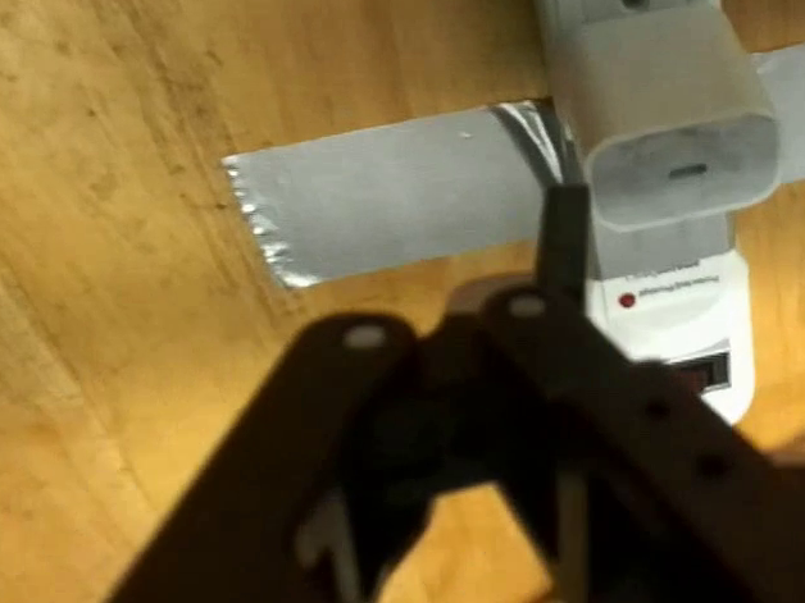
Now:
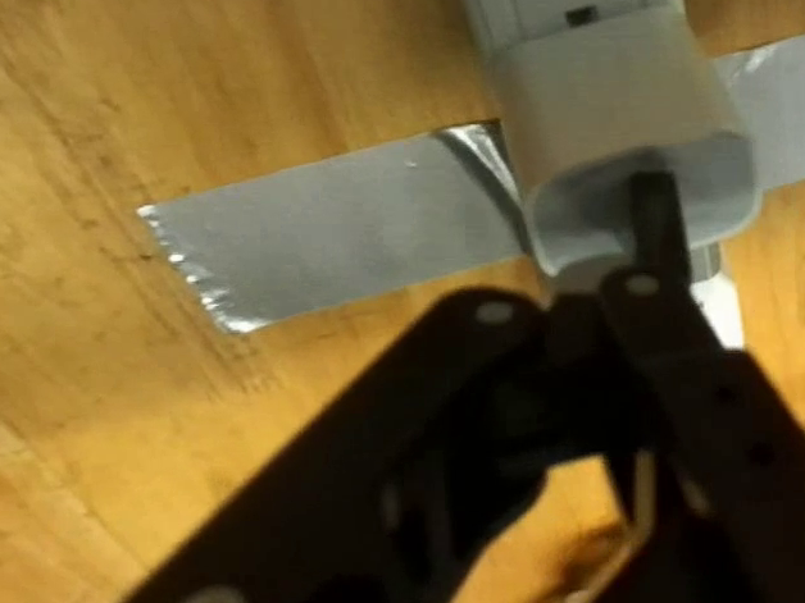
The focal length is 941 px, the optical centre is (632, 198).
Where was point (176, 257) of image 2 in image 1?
[247, 208]
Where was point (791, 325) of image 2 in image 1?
[791, 323]
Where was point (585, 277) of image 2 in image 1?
moved
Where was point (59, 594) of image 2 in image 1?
[81, 556]
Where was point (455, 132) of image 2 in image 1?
[508, 107]
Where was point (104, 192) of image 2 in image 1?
[194, 140]
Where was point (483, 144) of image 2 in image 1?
[533, 119]
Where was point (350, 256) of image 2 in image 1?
[401, 220]
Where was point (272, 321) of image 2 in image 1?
[323, 280]
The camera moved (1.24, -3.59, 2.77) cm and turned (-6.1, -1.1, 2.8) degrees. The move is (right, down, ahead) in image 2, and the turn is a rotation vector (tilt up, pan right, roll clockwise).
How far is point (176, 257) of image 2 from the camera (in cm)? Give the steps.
In image 1: (247, 208)
Lens distortion: small
Without the rotation = (247, 208) rotated by (6.1, 1.1, -2.8) degrees = (265, 126)
Disparity in y = 126 - 257 = -131 px
Pixels from centre = 126 - 198 = -72 px
Depth = (focal length * move down - pixels from centre * move ahead) / disparity = (941 * (-3.59) - (-72) * 2.77) / (-131) = (-3378.19 - (-199.44)) / (-131) = -3178.75 / (-131) = 24.3 cm
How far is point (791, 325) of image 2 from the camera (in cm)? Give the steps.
In image 1: (791, 323)
Lens distortion: small
Without the rotation = (791, 323) rotated by (6.1, 1.1, -2.8) degrees = (812, 214)
Disparity in y = 214 - 325 = -111 px
Pixels from centre = 214 - 198 = 16 px
Depth = (focal length * move down - pixels from centre * move ahead) / disparity = (941 * (-3.59) - 16 * 2.77) / (-111) = (-3378.19 - 44.32) / (-111) = -3422.51 / (-111) = 30.8 cm
